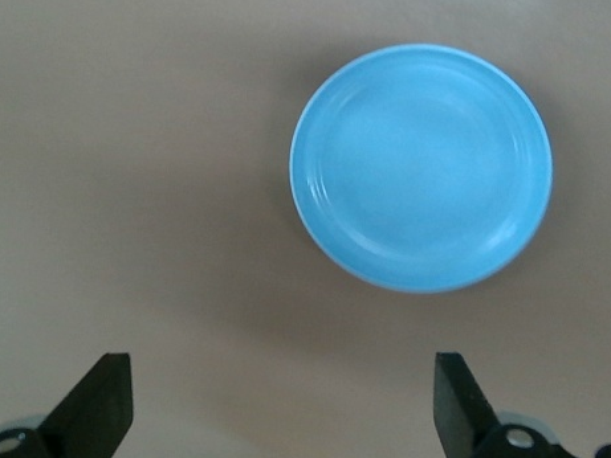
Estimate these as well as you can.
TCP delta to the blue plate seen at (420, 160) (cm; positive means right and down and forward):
(9.2, -4.8, 24.8)
